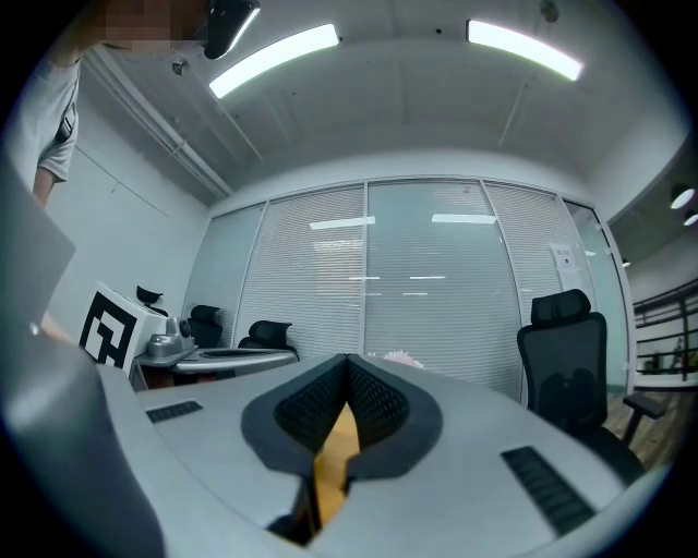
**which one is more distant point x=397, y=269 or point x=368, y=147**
Point x=368, y=147.

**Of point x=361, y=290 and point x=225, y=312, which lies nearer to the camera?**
Point x=361, y=290.

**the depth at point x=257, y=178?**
Approx. 6.2 feet.

